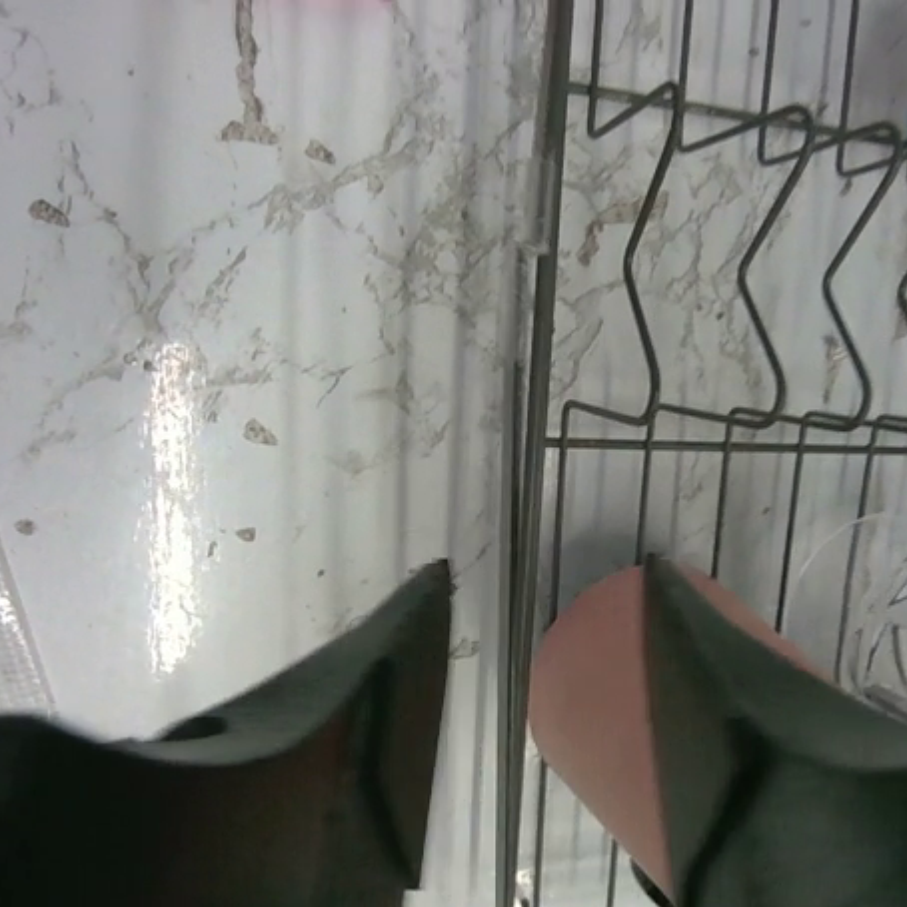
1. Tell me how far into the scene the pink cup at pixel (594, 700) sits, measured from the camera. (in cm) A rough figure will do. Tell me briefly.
The depth is 23cm.
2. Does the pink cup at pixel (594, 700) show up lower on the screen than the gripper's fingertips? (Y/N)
Y.
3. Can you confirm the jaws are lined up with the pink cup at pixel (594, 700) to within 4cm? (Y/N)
N
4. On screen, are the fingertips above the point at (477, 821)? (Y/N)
Y.
